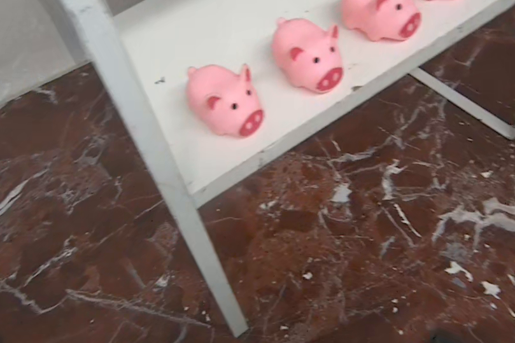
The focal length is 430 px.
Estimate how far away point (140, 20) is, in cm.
34.6
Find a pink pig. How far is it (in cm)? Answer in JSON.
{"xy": [222, 97], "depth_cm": 22.5}
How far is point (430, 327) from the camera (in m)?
0.298
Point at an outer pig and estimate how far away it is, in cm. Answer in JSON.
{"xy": [379, 7], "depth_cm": 24.6}
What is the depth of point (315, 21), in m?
0.290
